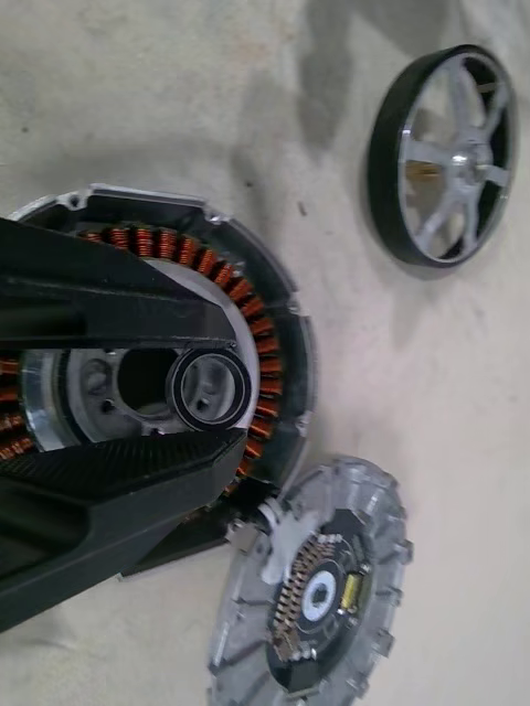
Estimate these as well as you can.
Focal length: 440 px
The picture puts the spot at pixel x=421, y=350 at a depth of 17.6 cm.
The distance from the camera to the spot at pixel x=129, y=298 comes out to 6.1 cm.
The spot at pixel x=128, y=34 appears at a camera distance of 10.9 cm.
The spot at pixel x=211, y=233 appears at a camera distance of 10.3 cm.
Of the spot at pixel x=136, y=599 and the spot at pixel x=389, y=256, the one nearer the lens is the spot at pixel x=136, y=599.
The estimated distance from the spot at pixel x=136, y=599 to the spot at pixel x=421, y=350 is 13.2 cm.
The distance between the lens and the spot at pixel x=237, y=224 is 10.3 cm.
